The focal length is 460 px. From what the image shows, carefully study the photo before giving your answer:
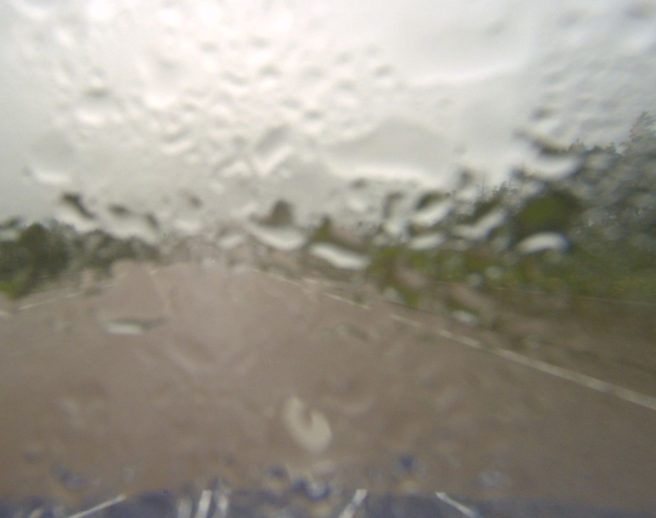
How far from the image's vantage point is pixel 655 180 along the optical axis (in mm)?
68635

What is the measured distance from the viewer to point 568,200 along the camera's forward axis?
79.1m

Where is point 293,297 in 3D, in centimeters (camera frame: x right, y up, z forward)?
(-154, -151, 1783)

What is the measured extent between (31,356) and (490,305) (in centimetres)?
876

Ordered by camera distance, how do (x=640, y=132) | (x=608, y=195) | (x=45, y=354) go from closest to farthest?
(x=45, y=354), (x=608, y=195), (x=640, y=132)

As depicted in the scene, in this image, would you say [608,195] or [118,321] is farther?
[608,195]

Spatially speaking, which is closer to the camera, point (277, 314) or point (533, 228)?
point (277, 314)

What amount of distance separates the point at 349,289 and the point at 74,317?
11.0m

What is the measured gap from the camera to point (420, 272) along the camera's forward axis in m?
14.9

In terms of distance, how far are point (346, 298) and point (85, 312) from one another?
9213 millimetres

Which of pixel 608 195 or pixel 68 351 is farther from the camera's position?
pixel 608 195

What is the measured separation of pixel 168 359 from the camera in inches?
275

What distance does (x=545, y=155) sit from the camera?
83.7 m

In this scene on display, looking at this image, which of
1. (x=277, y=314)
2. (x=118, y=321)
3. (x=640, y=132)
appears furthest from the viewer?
(x=640, y=132)

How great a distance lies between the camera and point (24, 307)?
1463 centimetres

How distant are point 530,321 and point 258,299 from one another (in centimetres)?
1030

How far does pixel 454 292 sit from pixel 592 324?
390 cm

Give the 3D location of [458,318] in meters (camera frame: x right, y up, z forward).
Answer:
(2.60, -1.31, 11.05)

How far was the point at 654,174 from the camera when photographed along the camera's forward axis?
68737 mm

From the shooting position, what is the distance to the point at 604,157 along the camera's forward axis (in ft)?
260

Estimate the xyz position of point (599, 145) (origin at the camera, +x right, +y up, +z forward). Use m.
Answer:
(37.31, 16.57, 79.88)

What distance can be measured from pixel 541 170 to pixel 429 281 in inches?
3128

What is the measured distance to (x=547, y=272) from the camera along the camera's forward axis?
11468 millimetres
